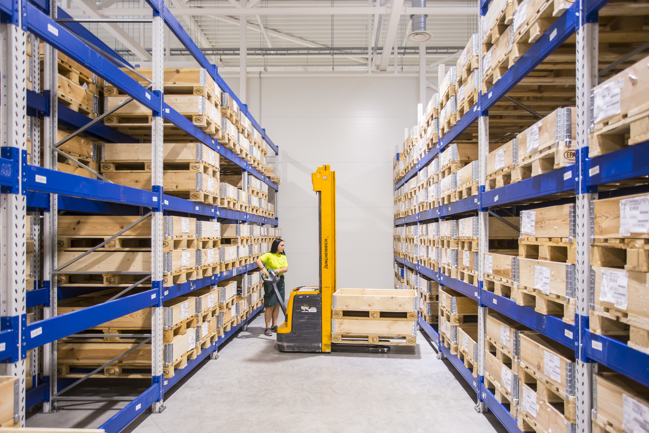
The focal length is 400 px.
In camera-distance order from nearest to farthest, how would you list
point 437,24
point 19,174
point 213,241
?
1. point 19,174
2. point 213,241
3. point 437,24

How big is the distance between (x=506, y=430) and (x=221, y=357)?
192 inches

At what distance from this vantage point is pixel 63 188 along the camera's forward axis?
3.34 meters

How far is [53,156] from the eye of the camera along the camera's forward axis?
478 cm

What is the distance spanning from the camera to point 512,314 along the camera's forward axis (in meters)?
4.09

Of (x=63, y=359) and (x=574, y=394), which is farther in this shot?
(x=63, y=359)

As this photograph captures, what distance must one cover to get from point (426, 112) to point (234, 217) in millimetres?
4529

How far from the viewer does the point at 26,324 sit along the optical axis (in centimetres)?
296

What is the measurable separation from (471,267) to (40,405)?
19.3 ft

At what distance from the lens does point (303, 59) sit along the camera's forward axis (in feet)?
47.5

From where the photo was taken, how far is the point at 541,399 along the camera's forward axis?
11.5 feet

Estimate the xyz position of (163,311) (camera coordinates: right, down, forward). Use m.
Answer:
(-2.07, 1.22, 5.18)

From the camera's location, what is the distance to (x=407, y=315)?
7336 millimetres

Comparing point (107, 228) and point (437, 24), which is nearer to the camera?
point (107, 228)

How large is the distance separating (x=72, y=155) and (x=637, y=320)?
588cm

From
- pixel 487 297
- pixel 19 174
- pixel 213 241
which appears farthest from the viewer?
pixel 213 241

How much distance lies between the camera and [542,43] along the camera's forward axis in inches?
134

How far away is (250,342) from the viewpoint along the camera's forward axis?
8.41m

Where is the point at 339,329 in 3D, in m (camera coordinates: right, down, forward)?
(0.27, 2.08, 7.49)

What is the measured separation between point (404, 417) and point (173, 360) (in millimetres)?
3040

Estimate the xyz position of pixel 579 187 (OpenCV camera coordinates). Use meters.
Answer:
(1.82, -0.21, 2.90)

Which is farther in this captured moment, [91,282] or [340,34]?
[340,34]

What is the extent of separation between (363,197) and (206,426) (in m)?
10.1
